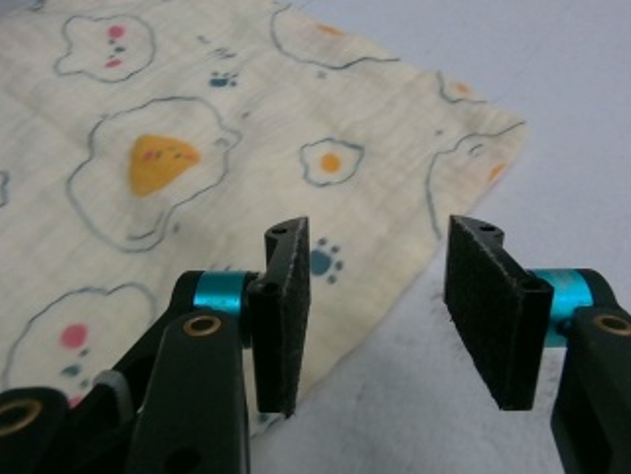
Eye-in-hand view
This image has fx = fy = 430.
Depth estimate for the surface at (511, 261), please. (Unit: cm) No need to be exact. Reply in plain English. In camera coordinates, the surface at (511, 261) has a depth of 8 cm.
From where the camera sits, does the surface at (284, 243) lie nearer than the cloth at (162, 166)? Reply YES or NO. YES
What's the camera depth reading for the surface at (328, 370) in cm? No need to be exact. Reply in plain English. From the look of it, the surface at (328, 370) is 14 cm from the camera.
